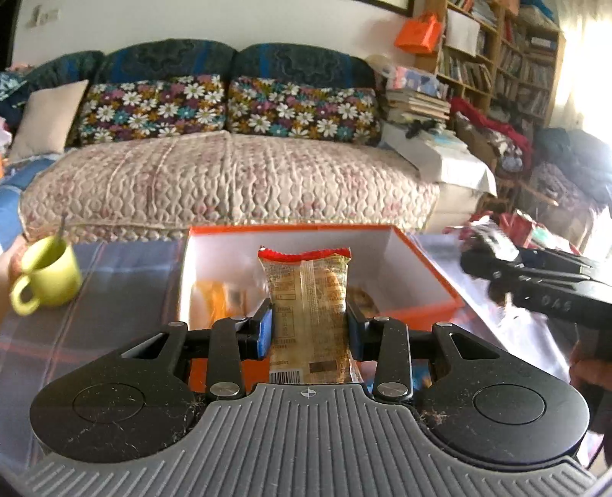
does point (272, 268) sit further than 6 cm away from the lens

Yes.

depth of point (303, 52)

129.9 cm.

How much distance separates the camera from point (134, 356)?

7.2 cm.

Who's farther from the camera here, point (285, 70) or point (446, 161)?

Point (285, 70).

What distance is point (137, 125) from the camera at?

98.2 cm.

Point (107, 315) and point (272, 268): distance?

31.7 cm.

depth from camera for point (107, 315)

29.9 cm.

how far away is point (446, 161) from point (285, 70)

89.7 cm.

